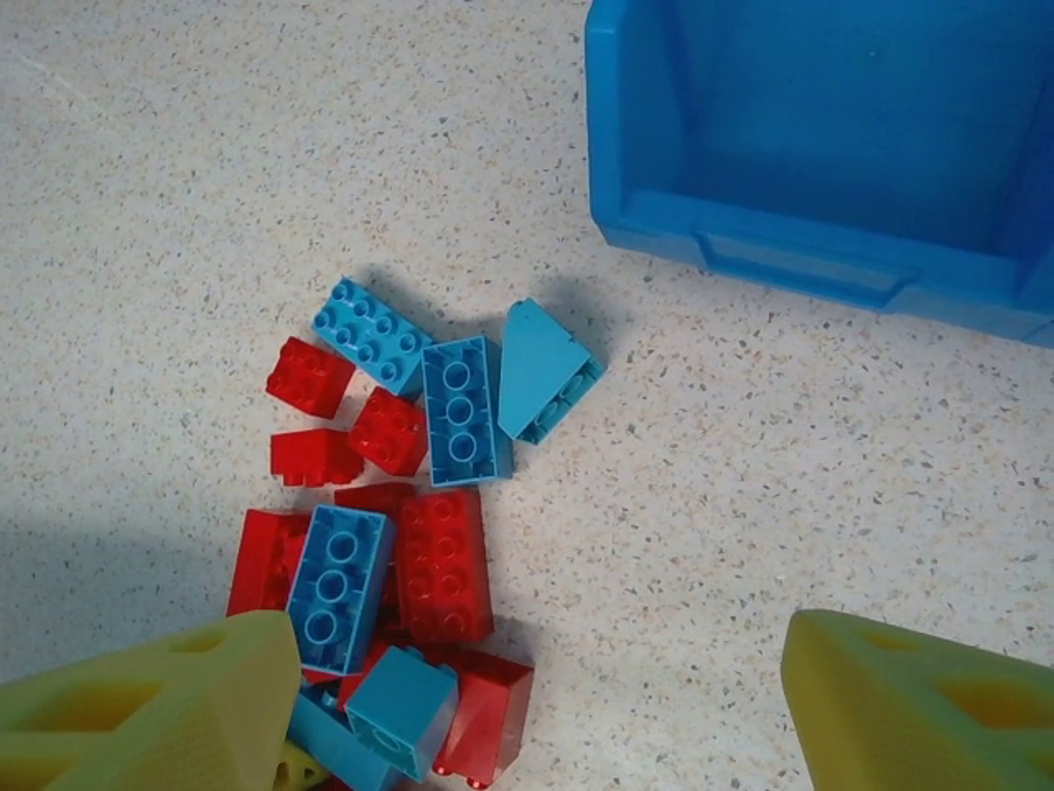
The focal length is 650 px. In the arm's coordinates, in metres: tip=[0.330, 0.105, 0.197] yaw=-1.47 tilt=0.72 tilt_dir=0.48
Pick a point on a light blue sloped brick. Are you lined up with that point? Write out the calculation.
Light blue sloped brick: at (544, 371)
Spot straight below the gripper: (678, 569)
Gap right in the picture ≈ -0.046 m
Gap up in the picture ≈ 0.080 m
Picture right, in the arm's axes = (cos(yaw), sin(yaw)) = (cos(-1.47), sin(-1.47)) = (0.101, -0.995)
Picture up, in the arm's axes = (-sin(yaw), cos(yaw)) = (0.995, 0.101)
Move = gap right × picture right + gap up × picture up = -0.046 × (0.101, -0.995) + 0.080 × (0.995, 0.101) = (0.075, 0.054) m
Goal = tip + move = (0.330, 0.105) + (0.075, 0.054) = (0.405, 0.159) m
Distance to move = √(0.075² + 0.054²) = 0.092 m
Lined up (within 0.02 m)? 0.092 ≥ 0.02, so no
